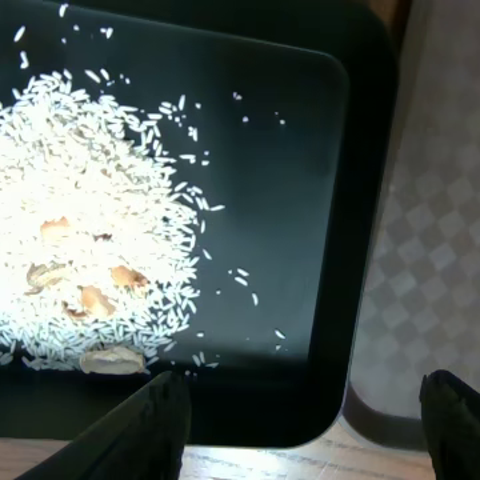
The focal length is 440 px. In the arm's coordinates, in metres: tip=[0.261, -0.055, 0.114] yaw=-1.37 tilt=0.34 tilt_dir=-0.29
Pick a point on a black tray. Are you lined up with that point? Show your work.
Black tray: pixel (300, 54)
Going straight down, the gripper lands at: (259, 271)
Error right in the picture ≈ 0.019 m
Error up in the picture ≈ 0.102 m
Picture right, in the arm's axes = (cos(yaw), sin(yaw)) = (cos(-1.37), sin(-1.37)) = (0.199, -0.980)
Picture up, in the arm's axes = (-sin(yaw), cos(yaw)) = (0.980, 0.199)
Move = error right × picture right + error up × picture up = 0.019 × (0.199, -0.980) + 0.102 × (0.980, 0.199) = (0.104, 0.002) m
New position = tip + move = (0.261, -0.055) + (0.104, 0.002) = (0.365, -0.053) m
Length of the move = √(0.104² + 0.002²) = 0.104 m
Lined up (within 0.02 m)? 0.104 ≥ 0.02, so no
